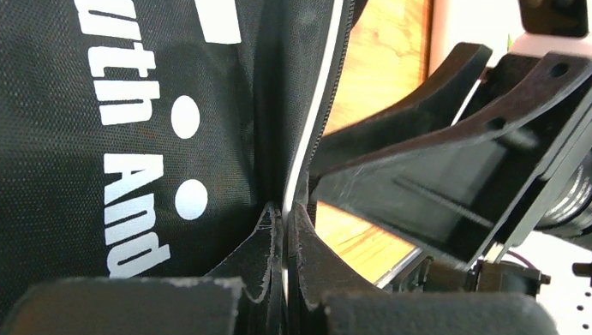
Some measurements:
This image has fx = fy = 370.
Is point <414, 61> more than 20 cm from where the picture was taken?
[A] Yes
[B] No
A
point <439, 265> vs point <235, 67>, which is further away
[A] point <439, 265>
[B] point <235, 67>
A
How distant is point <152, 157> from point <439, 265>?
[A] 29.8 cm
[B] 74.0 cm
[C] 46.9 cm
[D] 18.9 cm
C
